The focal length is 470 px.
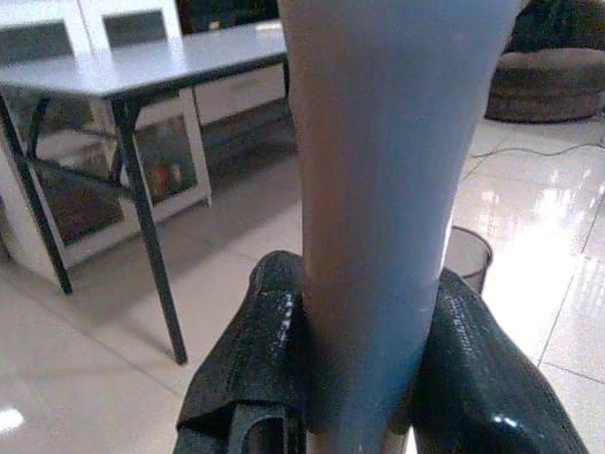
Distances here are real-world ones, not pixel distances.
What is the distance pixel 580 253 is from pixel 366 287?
61.56 inches

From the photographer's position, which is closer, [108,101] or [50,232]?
[108,101]

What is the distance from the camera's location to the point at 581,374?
993 mm

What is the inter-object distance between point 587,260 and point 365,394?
1.529 metres

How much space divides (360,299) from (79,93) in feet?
3.052

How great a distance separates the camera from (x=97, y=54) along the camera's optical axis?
4.357ft

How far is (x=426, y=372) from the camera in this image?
0.071 metres

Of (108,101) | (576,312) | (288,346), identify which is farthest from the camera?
(576,312)

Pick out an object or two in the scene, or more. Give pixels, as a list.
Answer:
- dark-legged table [116,68]

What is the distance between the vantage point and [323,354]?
0.068 m

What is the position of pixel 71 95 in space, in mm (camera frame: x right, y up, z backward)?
(-421, 239, -872)

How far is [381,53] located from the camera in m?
0.072

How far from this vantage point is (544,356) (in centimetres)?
104.1

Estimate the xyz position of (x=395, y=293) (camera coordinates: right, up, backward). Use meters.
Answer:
(0.012, -0.009, -0.060)

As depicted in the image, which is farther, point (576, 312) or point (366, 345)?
point (576, 312)

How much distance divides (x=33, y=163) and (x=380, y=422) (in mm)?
1308

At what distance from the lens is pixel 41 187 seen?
4.505 ft

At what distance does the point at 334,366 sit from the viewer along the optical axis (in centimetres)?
6.8
